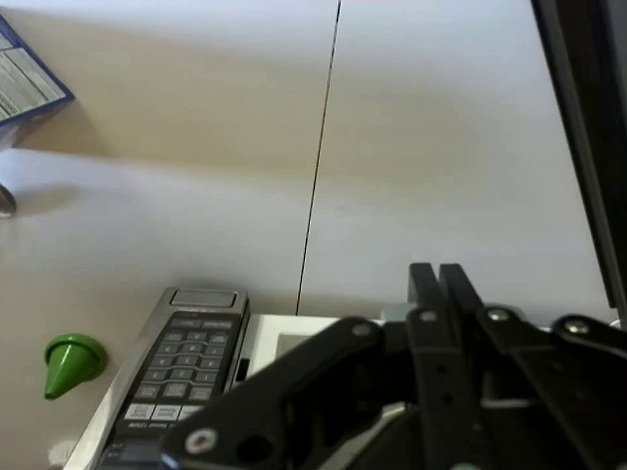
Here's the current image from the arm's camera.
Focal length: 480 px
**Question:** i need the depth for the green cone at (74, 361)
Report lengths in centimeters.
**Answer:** 59.1 centimetres.

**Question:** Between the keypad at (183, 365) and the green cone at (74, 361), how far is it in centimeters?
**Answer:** 23.6 centimetres.

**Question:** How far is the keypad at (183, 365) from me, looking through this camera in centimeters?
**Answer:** 42.8 centimetres.

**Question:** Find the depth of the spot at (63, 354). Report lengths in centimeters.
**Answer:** 59.5 centimetres.

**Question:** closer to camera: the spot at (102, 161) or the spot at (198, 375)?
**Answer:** The spot at (198, 375).

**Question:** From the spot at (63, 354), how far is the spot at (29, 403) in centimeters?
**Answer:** 12.3 centimetres.

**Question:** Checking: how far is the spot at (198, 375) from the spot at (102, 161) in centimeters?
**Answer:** 24.2 centimetres.

